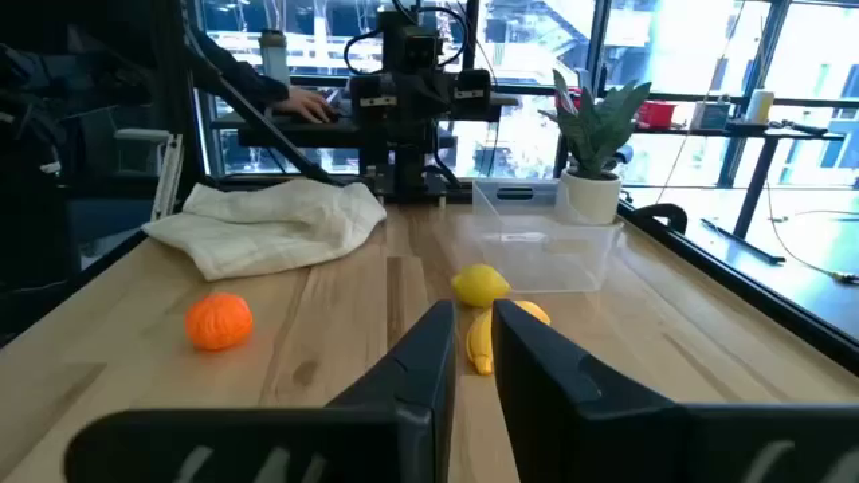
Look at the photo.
How far does the hand have to reach forward to get level with the lemon located at (481,286)? (in cm)
Close to 29.5cm.
Tell me how to nudge the arm so it's aiming right at the yellow banana located at (478,340). (in cm)
2.4cm to the right and 15.1cm down to line up with the yellow banana located at (478,340).
How far ahead, along the approach direction, is the yellow banana located at (478,340) from the gripper fingers? (in cm)
21.9cm more.
